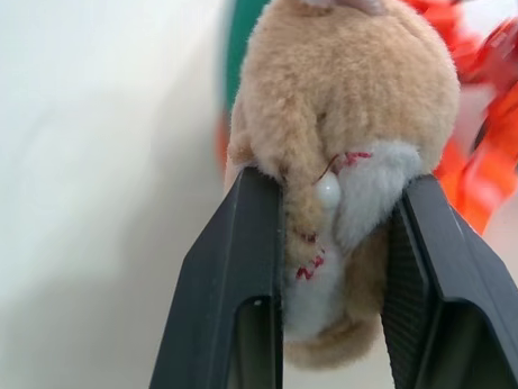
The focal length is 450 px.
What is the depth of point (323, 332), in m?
0.081
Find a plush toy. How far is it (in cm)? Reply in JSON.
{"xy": [345, 100], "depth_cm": 7.4}
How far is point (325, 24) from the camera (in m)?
0.080
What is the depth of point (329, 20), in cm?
8.1
